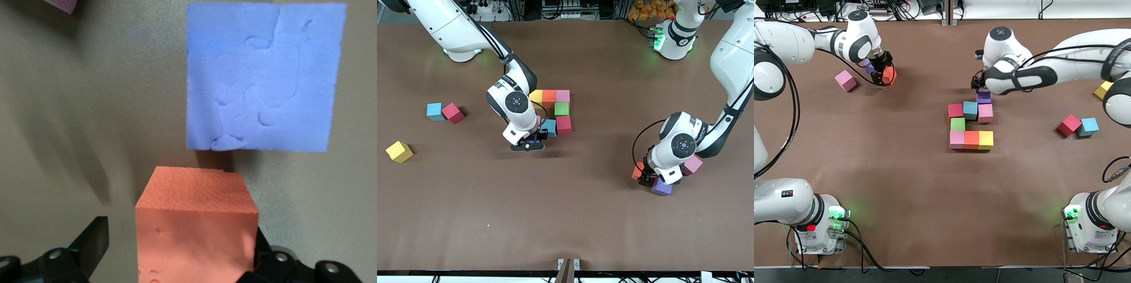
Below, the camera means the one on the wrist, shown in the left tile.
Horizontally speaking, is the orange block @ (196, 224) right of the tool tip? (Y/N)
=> Y
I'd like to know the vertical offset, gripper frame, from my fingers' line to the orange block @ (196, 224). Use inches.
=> Up: 1 inch
